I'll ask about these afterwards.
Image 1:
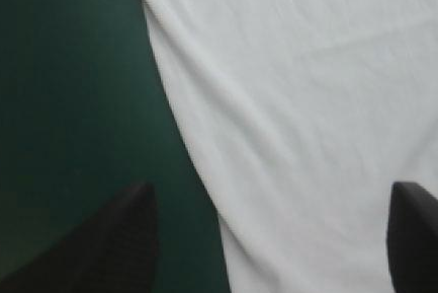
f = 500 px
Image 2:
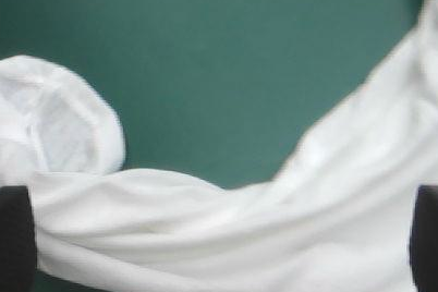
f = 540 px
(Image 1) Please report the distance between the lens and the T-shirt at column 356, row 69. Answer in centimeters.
36.4 cm
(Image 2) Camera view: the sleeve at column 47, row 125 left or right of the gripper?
Left
